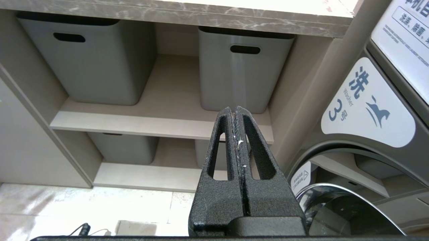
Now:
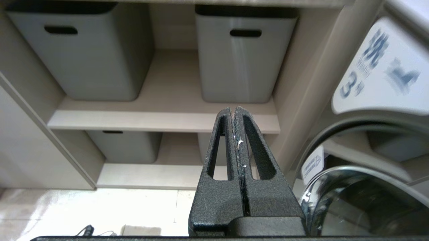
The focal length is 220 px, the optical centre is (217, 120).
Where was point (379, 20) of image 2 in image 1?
[361, 58]
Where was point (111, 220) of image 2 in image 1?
[106, 217]
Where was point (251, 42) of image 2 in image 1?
[250, 58]
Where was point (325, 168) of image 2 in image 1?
[311, 182]
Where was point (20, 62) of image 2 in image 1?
[28, 66]
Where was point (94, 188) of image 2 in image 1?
[91, 187]
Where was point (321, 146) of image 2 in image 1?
[309, 162]
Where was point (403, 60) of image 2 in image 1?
[379, 97]
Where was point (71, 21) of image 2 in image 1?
[80, 30]
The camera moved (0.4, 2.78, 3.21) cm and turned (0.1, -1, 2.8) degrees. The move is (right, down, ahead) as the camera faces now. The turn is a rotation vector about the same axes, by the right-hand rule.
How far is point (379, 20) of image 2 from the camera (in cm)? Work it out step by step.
Match in image 1: (361, 58)
Lens distortion: small
Without the rotation = (361, 58) rotated by (-0.1, 1, -2.8) degrees = (363, 51)
Disparity in y = 51 - 20 = 31 px
Pixels from centre = 51 - 120 = -69 px
Depth = (focal length * move down - pixels from centre * move ahead) / disparity = (220 * 2.78 - (-69) * 3.21) / 31 = (611.6 - (-221.49)) / 31 = 833.09 / 31 = 26.9 cm
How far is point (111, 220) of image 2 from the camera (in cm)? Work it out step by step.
Match in image 1: (106, 217)
Lens distortion: small
Without the rotation = (106, 217) rotated by (-0.1, 1, -2.8) degrees = (116, 222)
Disparity in x = 116 - 111 = 5 px, too small to triangulate
Depth by eye: about 89.2 cm
